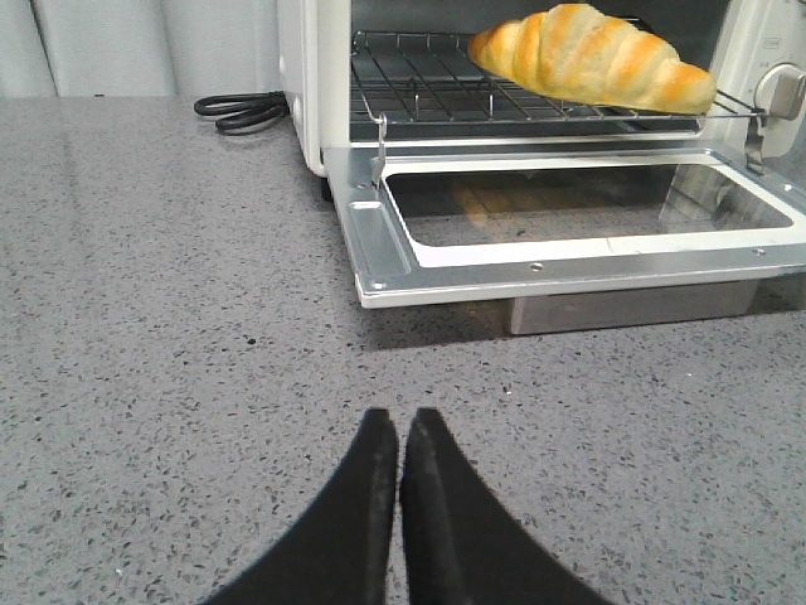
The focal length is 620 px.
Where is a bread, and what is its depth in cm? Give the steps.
Position in the image: (572, 53)
Edges: (478, 33), (713, 78)
Span in pixels = √((713 − 478)² + (78 − 33)²) = 239 px
Real span ≈ 15.0 cm
Distance = focal length × real span ÷ span in pixels = 620 × 15.0 ÷ 239 = 38.9 cm
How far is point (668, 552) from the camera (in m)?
0.206
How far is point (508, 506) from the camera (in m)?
0.219
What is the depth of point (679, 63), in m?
0.364
